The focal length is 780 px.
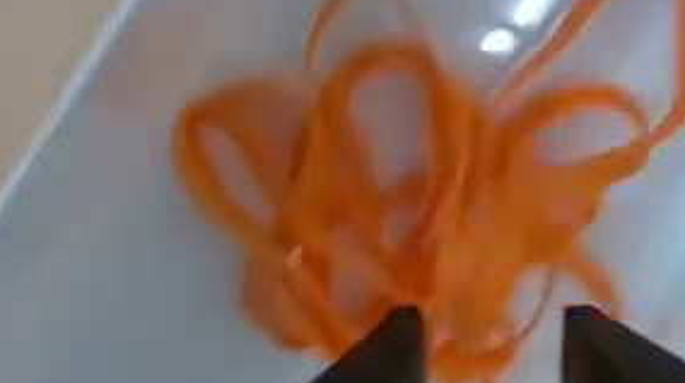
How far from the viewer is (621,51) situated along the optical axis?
0.163 meters

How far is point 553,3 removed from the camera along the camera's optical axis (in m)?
0.161

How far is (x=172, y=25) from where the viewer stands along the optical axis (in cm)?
16.4

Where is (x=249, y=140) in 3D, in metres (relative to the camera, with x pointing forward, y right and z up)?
(0.169, -0.019, 0.011)

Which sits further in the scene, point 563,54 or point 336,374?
point 563,54

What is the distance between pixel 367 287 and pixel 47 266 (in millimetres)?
70

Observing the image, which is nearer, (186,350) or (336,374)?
(336,374)

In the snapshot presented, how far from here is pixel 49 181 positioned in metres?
0.172

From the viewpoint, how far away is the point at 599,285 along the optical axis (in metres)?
0.173

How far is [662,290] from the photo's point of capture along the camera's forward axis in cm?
17.7

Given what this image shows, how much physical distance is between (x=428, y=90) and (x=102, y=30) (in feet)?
0.221

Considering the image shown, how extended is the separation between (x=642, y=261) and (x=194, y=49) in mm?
110

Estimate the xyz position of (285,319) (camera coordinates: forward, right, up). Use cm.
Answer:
(17.5, -1.2, -2.8)

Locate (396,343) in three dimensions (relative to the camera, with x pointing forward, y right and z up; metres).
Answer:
(0.091, 0.006, -0.018)

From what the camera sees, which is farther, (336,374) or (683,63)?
(683,63)

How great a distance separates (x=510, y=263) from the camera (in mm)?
166

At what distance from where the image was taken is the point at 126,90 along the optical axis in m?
0.167

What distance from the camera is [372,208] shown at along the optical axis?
0.545 ft

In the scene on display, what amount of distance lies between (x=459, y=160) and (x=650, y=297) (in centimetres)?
6.0

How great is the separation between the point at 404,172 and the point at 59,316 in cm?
8.3

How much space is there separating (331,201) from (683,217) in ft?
0.266
